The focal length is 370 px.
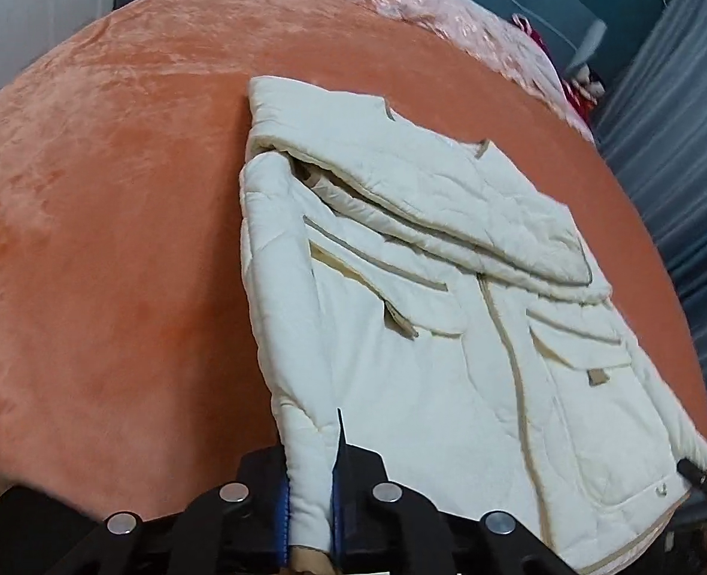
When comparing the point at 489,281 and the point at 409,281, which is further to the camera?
the point at 489,281

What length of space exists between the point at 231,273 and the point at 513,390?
0.232 metres

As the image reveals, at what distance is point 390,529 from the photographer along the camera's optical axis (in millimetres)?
62

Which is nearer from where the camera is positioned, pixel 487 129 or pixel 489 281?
pixel 489 281

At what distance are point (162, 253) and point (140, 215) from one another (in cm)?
4.4

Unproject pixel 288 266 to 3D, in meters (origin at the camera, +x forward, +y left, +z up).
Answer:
(0.140, 0.025, 0.008)

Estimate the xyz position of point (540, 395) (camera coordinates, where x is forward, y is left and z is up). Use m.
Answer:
(0.273, -0.159, -0.085)

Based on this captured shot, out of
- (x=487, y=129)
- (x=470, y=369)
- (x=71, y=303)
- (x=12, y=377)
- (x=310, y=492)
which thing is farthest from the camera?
(x=487, y=129)

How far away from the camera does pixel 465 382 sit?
241 millimetres

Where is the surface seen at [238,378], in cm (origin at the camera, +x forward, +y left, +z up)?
(22.0, 7.2, -5.7)

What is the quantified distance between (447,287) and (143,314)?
224mm

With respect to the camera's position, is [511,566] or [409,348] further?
[409,348]

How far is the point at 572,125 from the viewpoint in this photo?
131.4cm

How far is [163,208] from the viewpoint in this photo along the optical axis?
0.267 meters

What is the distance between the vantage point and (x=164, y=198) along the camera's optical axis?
27.3 cm

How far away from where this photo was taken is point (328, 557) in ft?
0.214

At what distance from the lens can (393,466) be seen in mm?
173

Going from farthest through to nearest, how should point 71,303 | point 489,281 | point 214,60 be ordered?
point 214,60, point 489,281, point 71,303

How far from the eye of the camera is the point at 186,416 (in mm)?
192

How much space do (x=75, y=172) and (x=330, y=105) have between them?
0.245 m

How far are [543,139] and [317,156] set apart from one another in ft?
2.999

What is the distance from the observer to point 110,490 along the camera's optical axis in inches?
5.83

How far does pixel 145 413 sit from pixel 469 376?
0.214 metres
